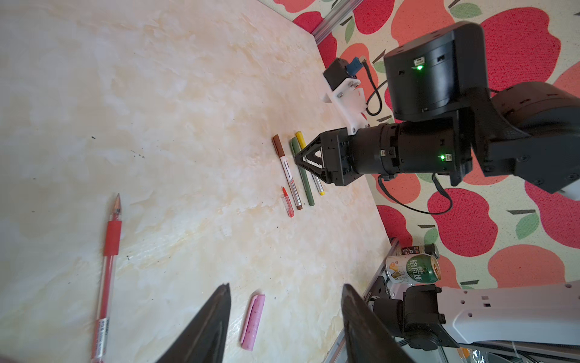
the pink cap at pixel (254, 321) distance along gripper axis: 9.2 centimeters
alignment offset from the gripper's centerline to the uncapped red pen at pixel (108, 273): Left: 15.9 centimeters, down: 6.7 centimeters
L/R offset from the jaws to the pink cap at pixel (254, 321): Left: 3.7 centimeters
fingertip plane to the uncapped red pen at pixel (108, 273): 6.9 centimeters
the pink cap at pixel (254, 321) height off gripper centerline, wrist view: Down: 17.7 centimeters
